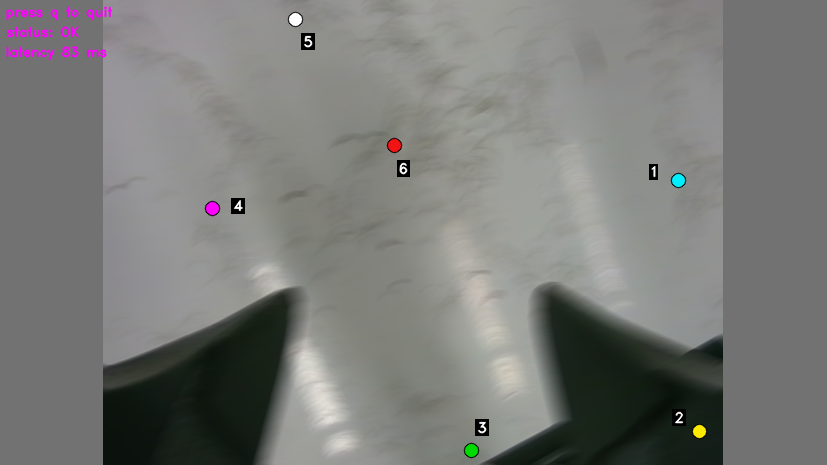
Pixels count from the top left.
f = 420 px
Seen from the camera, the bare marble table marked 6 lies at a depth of 0.354m.
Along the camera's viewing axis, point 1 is 0.416m out.
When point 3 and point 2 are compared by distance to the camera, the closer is point 2.
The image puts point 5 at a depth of 0.337m.
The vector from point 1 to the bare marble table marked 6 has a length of 0.289m.
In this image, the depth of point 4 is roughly 0.323m.
